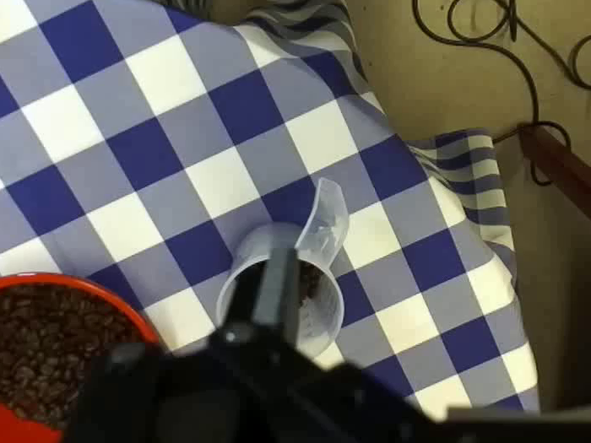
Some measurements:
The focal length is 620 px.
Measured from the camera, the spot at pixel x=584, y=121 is 1.195 meters away.
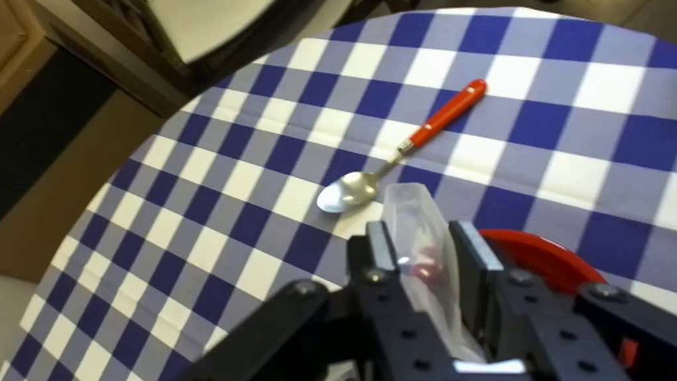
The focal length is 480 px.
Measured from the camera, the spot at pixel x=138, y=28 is 1.099 meters away.
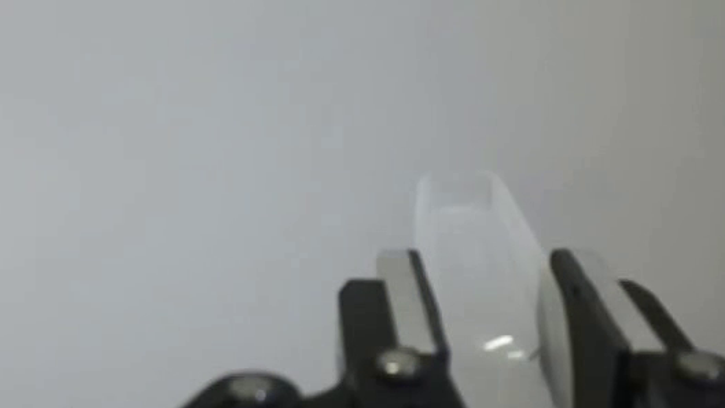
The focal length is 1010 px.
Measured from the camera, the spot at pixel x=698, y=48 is 1.132 meters away.
